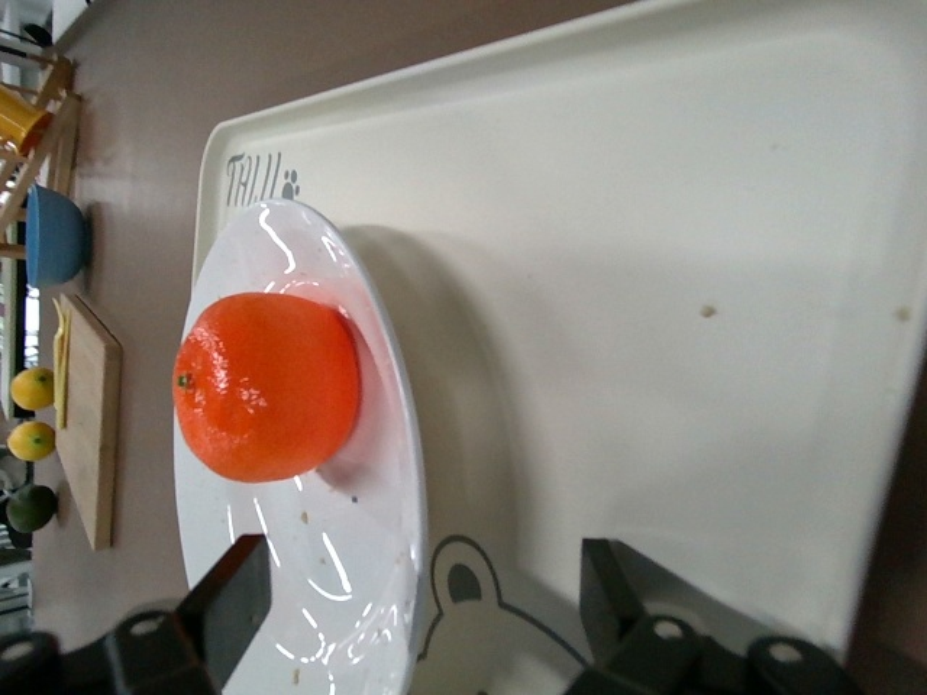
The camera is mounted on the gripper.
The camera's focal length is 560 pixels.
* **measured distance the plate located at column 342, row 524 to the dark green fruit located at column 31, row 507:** 38.9 in.
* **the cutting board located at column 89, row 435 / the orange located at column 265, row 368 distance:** 22.7 in.
